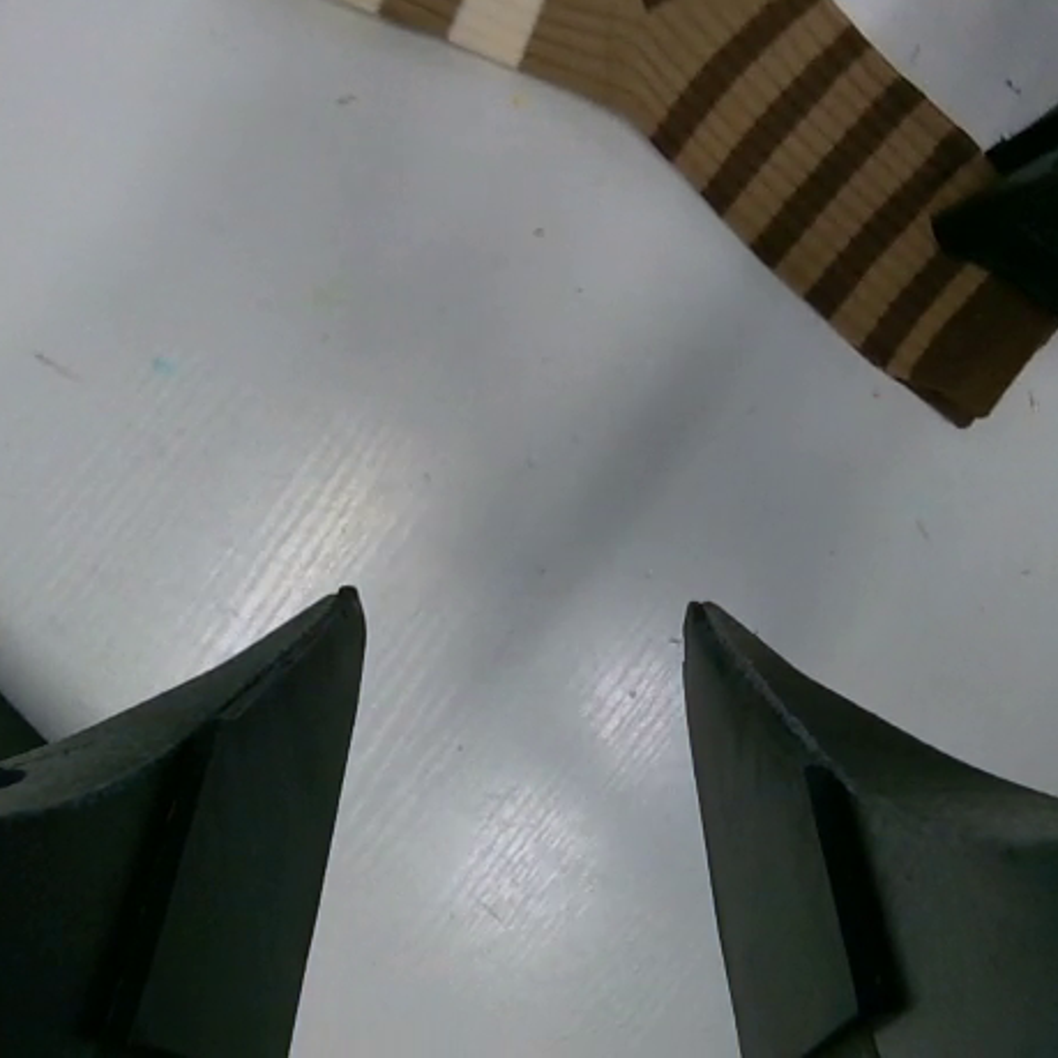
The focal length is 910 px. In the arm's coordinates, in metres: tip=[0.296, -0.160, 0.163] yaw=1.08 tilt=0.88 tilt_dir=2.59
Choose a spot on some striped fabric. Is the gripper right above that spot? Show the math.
Striped fabric: pixel (727, 54)
Going straight down, the gripper lands at: (510, 564)
Gap right in the picture ≈ 0.068 m
Gap up in the picture ≈ 0.166 m
Picture right, in the arm's axes = (cos(yaw), sin(yaw)) = (cos(1.08), sin(1.08)) = (0.471, 0.882)
Picture up, in the arm's axes = (-sin(yaw), cos(yaw)) = (-0.882, 0.471)
Move = gap right · picture right + gap up · picture up = 0.068 · (0.471, 0.882) + 0.166 · (-0.882, 0.471) = (-0.114, 0.138) m
Target = tip + move = (0.296, -0.160) + (-0.114, 0.138) = (0.182, -0.022) m
Distance to move = √((-0.114)² + 0.138²) = 0.179 m
Lined up (within 0.02 m)? 0.179 ≥ 0.02, so no
